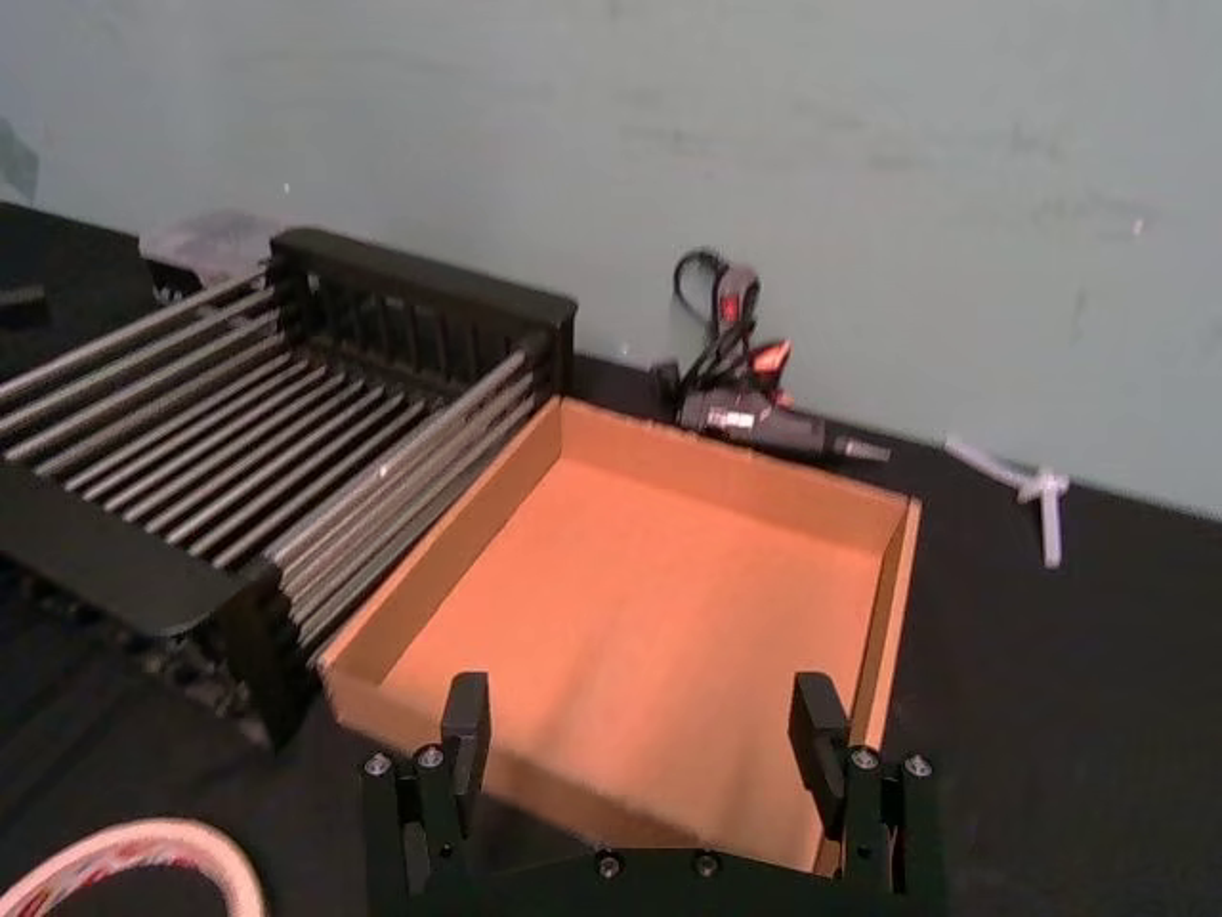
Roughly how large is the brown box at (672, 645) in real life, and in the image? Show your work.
True size ~ 20.2 cm
Edge pixels: (399, 566), (885, 708)
Apparent size = sqrt((885 - 399)**2 + (708 - 566)**2) = 506 px
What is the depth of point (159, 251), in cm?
55.0
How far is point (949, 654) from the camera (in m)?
0.344
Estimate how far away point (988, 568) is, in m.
0.389
